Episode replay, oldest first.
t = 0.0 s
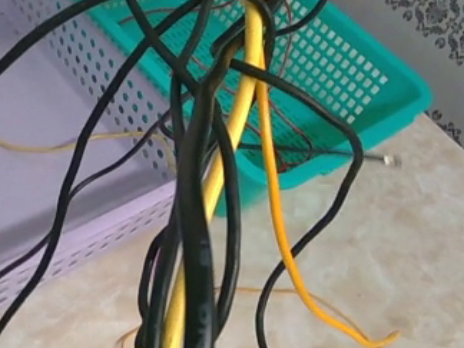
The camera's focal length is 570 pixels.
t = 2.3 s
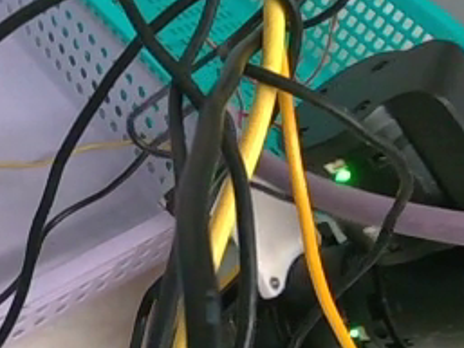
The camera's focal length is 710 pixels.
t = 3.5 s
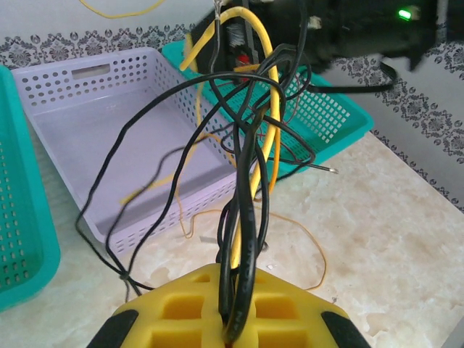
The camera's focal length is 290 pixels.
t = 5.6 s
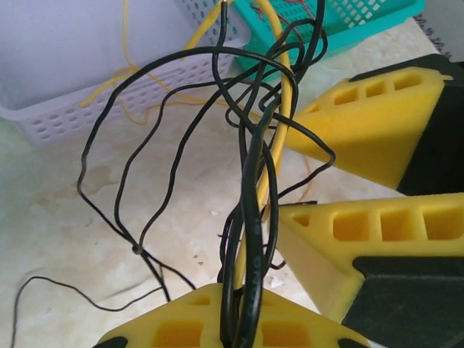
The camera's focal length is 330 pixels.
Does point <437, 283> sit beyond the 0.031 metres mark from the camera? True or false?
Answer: True.
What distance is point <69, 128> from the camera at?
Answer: 0.325 metres.
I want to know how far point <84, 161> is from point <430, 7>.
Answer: 0.671 metres.
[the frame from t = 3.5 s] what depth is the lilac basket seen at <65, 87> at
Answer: 0.492 metres.
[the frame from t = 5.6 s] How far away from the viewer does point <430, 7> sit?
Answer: 0.624 metres.
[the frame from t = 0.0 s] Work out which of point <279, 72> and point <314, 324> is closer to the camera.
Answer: Point <314, 324>.
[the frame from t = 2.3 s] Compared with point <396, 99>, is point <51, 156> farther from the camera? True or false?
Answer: True.
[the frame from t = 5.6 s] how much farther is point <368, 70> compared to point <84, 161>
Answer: 0.164 metres.
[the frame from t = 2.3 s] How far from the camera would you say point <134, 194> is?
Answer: 0.504 metres.
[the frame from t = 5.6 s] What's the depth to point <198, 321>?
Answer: 0.071 metres.
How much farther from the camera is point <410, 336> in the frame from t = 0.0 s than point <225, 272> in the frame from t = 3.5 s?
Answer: 0.433 metres.
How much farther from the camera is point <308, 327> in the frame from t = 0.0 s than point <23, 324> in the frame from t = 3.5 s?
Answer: 0.165 metres.
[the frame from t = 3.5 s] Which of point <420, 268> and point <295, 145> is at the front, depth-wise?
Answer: Point <420, 268>.
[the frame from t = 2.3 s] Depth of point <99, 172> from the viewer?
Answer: 0.504 metres.
